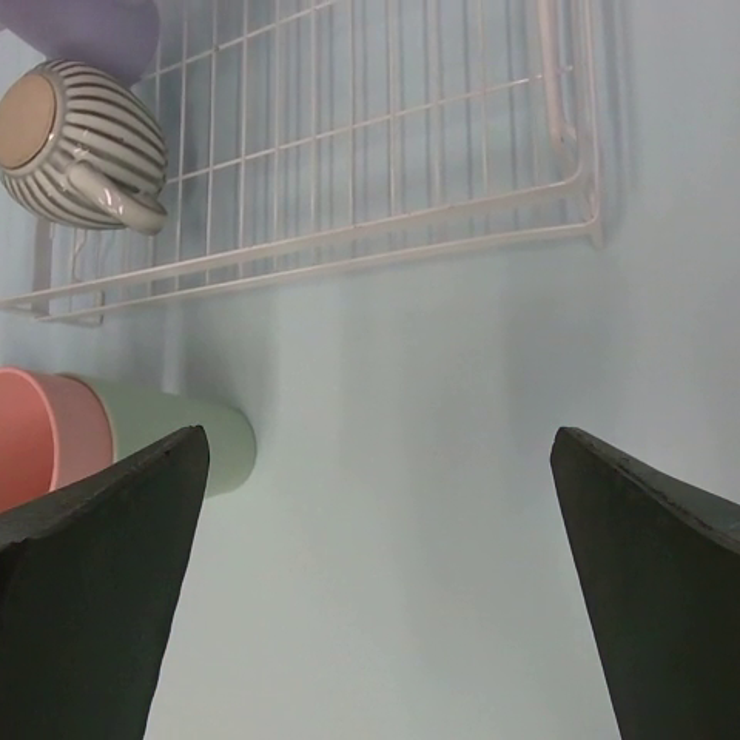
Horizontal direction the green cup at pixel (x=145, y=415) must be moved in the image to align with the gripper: right.
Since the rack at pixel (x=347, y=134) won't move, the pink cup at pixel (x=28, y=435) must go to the right in the image to meet it.
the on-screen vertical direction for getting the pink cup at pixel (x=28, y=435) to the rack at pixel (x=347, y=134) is up
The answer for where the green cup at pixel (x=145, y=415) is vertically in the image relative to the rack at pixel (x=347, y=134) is down.
